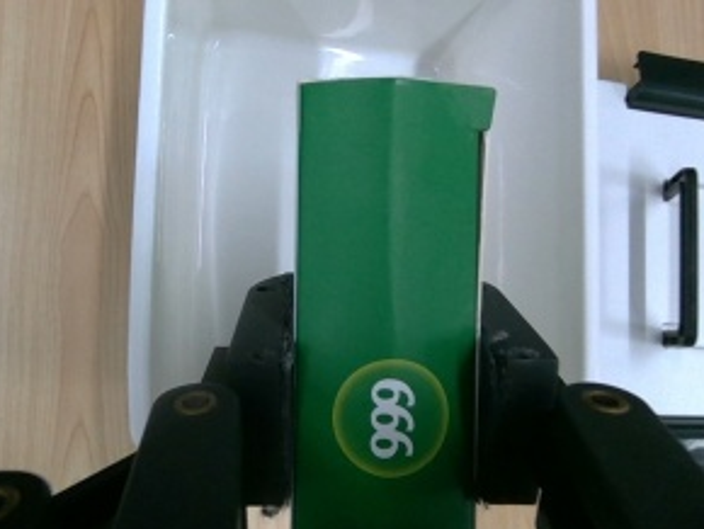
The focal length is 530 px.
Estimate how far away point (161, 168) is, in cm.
18.8
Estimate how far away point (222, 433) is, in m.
0.065
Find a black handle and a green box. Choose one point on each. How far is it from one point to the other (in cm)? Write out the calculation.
Black handle: pixel (683, 185), depth ≈ 30.4 cm
Green box: pixel (389, 129), depth ≈ 8.0 cm
Difference across the image ≈ 20.1 cm
Depth difference = 30.4 - 8.0 = 22.4 cm
Total distance = √(difference across the image² + depth difference²) = √(20.1² + 22.4²) = 30.1 cm
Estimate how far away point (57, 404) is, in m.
0.288
